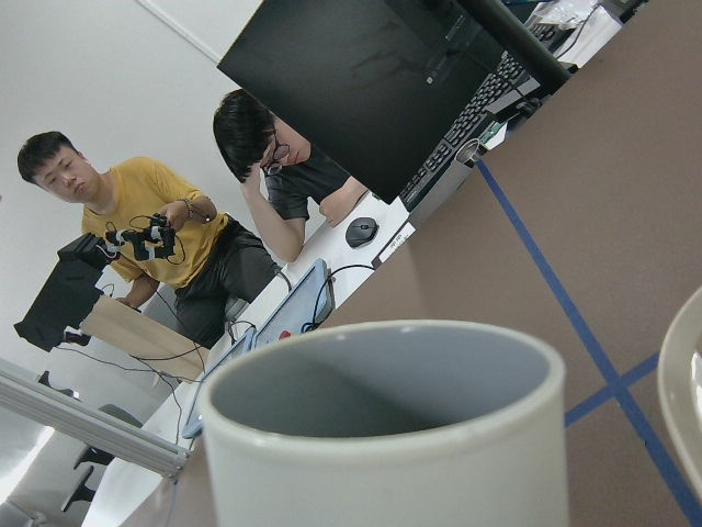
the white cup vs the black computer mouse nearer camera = white cup
